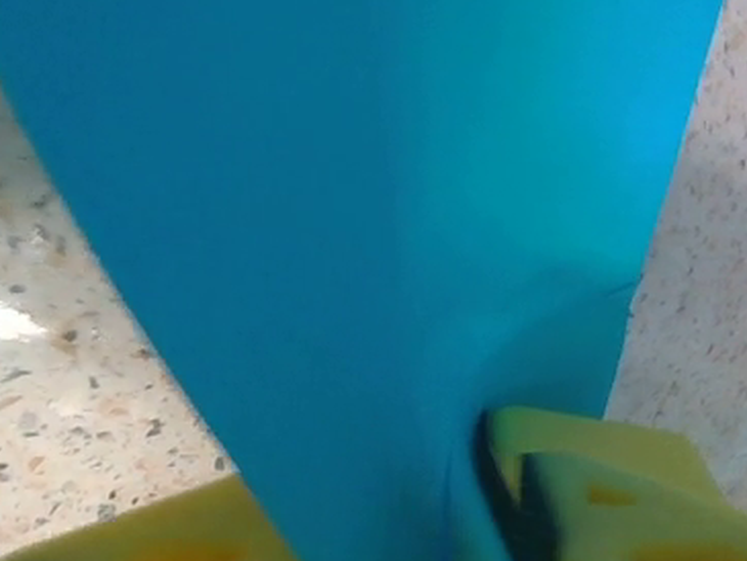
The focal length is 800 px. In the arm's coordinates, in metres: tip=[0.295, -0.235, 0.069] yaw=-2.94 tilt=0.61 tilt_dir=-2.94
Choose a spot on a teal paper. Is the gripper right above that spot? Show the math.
Teal paper: pixel (367, 72)
Going straight down, the gripper lands at: (246, 266)
Gap right in the picture ≈ 0.017 m
Gap up in the picture ≈ 0.035 m
Picture right, in the arm's axes = (cos(yaw), sin(yaw)) = (cos(-2.94), sin(-2.94)) = (-0.980, -0.200)
Picture up, in the arm's axes = (-sin(yaw), cos(yaw)) = (0.200, -0.980)
Move = gap right × picture right + gap up × picture up = 0.017 × (-0.980, -0.200) + 0.035 × (0.200, -0.980) = (-0.010, -0.038) m
Goal = tip + move = (0.295, -0.235) + (-0.010, -0.038) = (0.285, -0.273) m
Length of the move = √((-0.010)² + (-0.038)²) = 0.039 m
Lined up (within 0.02 m)? 0.039 ≥ 0.02, so no
